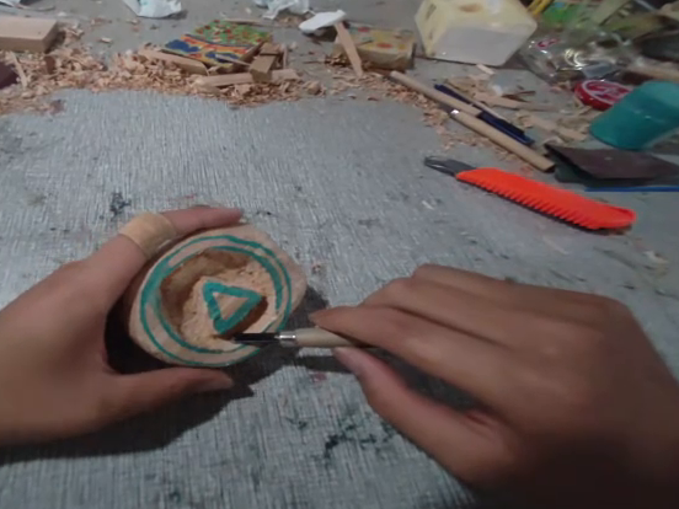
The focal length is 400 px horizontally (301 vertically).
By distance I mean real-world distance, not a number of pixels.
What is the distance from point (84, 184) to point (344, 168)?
0.666ft

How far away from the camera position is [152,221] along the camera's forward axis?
5.95 inches

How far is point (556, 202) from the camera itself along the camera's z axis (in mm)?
352

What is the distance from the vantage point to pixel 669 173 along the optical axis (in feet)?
1.439

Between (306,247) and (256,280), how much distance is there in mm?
79

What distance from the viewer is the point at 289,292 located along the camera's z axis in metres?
0.205

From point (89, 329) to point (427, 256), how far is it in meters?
0.225

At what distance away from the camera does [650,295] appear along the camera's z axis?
1.124 ft

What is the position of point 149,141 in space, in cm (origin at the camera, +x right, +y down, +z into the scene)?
(-15.0, -12.1, 28.4)

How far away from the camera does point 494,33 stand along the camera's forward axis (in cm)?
46.7

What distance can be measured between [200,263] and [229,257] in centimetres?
1.6

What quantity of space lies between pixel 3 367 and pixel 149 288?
0.201ft

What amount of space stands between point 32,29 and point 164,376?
45.3cm

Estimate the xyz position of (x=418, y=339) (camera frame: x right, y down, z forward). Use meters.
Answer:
(0.024, 0.037, 0.152)

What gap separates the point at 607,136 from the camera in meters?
0.451

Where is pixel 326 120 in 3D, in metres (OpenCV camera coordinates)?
(-0.012, -0.164, 0.363)

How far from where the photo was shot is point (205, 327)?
0.180 metres

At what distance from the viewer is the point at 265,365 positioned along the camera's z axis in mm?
219
